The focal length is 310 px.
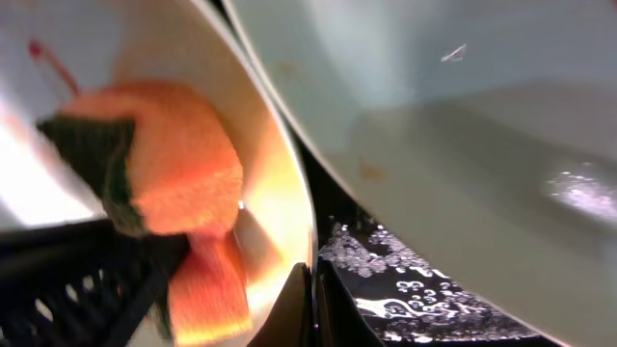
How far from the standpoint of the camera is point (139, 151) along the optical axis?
0.077 meters

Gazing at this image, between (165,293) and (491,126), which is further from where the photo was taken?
(165,293)

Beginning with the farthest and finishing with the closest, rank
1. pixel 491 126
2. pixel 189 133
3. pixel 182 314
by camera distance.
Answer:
pixel 182 314 > pixel 189 133 > pixel 491 126

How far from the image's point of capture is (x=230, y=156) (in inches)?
3.40

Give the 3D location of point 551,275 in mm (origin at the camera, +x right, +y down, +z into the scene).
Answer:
(50, 21, 63)

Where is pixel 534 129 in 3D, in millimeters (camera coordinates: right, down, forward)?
(45, -8, 60)

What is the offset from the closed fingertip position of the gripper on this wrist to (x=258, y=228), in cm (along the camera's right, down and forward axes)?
(-1.6, -1.6, 1.1)

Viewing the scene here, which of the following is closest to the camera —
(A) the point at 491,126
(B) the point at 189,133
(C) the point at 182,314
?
(A) the point at 491,126

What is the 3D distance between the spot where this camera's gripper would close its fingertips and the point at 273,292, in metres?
0.023

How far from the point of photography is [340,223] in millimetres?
105

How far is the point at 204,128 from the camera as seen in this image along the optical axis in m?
0.087

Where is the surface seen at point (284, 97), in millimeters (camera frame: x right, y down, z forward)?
(-4, -15, 65)

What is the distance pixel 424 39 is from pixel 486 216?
4.0cm

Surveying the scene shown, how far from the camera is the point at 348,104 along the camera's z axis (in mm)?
69

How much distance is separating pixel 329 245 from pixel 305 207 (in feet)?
0.084

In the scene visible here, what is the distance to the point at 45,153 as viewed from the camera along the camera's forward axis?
0.446ft

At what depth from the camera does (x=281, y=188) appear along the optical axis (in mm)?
95

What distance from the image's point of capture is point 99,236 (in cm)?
9.6

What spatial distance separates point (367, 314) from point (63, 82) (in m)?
0.144

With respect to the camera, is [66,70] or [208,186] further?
[66,70]

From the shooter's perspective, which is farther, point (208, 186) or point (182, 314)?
point (182, 314)

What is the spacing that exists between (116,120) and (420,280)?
102mm

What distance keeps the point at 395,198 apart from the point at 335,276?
2.9 centimetres

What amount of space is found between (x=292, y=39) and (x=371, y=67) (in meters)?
0.018

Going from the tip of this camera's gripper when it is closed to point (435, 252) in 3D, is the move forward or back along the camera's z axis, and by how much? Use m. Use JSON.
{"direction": "back", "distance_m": 0.029}

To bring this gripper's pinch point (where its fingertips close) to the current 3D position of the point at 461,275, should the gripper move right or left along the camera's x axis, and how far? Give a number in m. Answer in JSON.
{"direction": "right", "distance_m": 0.032}

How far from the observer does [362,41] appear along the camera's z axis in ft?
0.210
